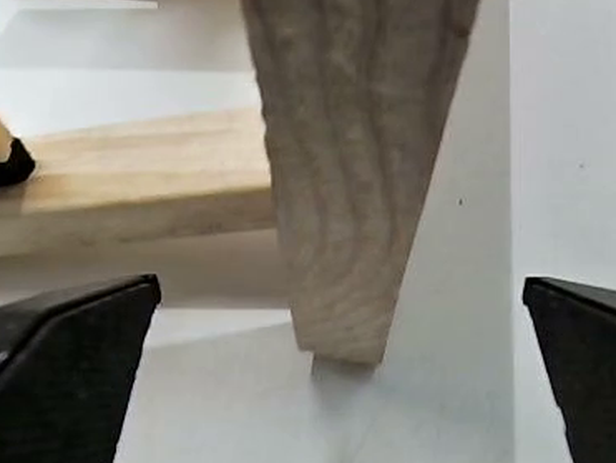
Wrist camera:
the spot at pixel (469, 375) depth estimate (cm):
13.0
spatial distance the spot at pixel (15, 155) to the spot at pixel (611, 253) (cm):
17.7
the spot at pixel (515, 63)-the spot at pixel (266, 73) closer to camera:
spot at pixel (266, 73)
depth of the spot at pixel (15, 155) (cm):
15.3
